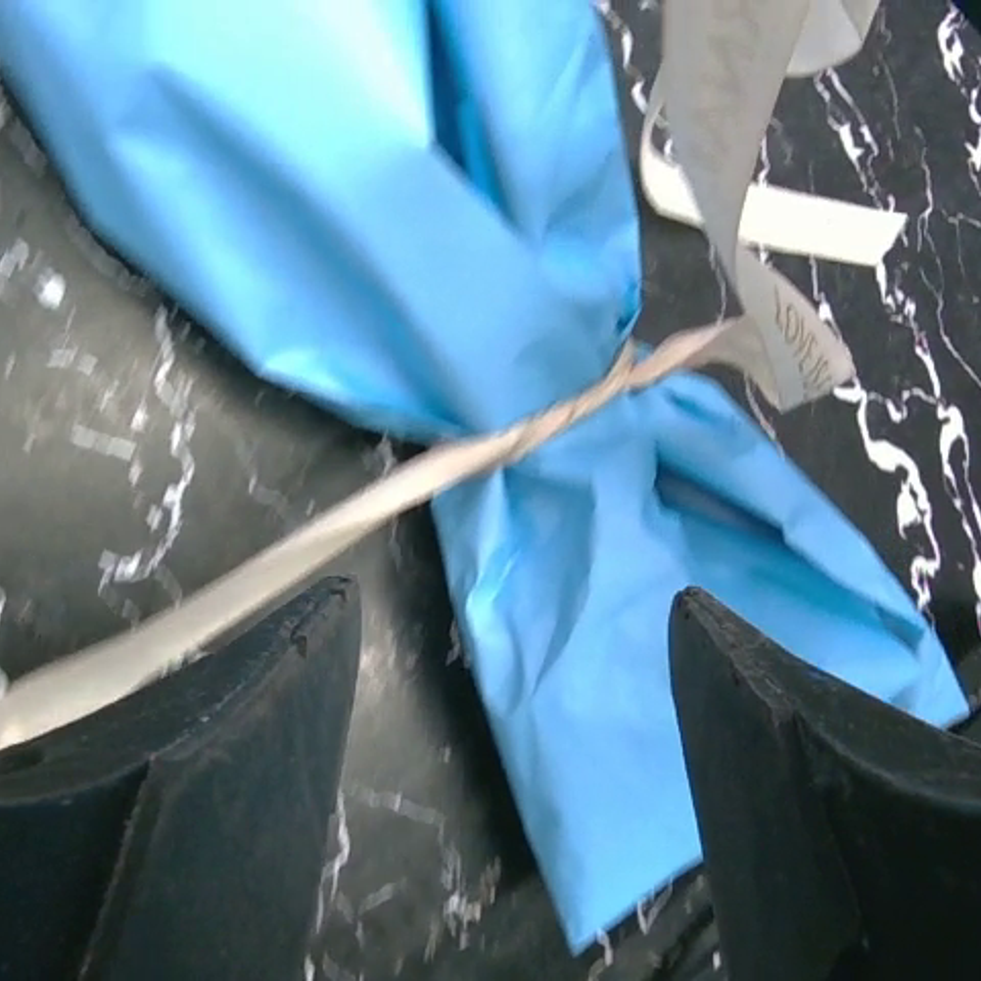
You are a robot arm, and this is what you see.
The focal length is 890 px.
> How distant is the light blue paper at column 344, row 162 from the gripper fingertips? (in centimetres)
11 centimeters
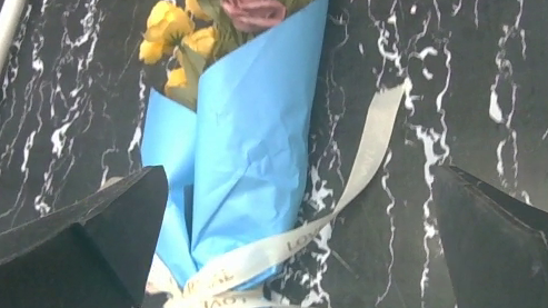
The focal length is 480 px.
> How distant is the ribbon from the gripper fingertips? (in centimetres)
24 centimeters
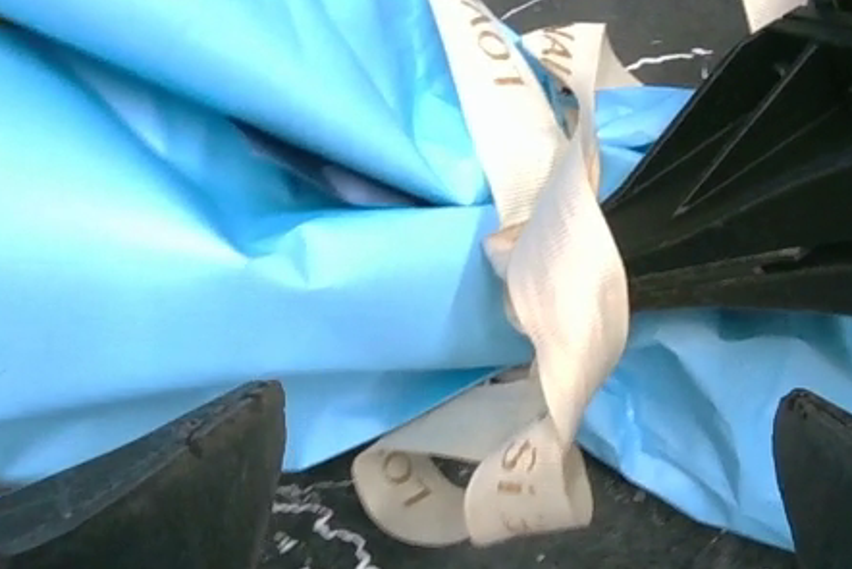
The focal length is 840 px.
> How distant is the creased light blue paper sheet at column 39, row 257 from the gripper fingertips? (in centimetres)
9 centimeters
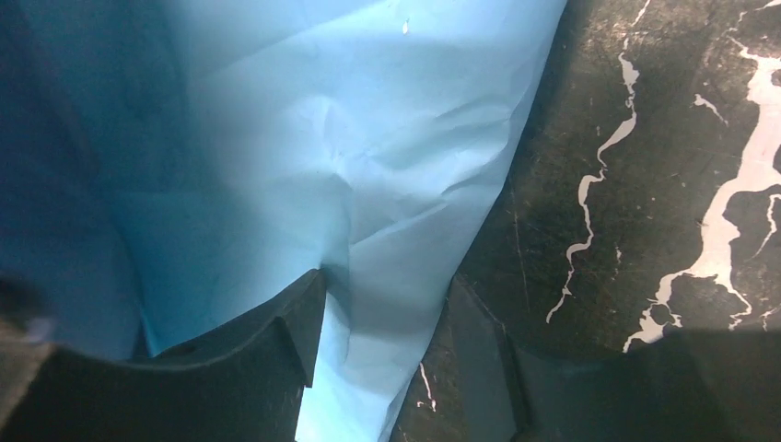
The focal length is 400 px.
> How distant is the creased light blue paper sheet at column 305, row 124 from the gripper fingertips? (in centimetres)
6 centimeters
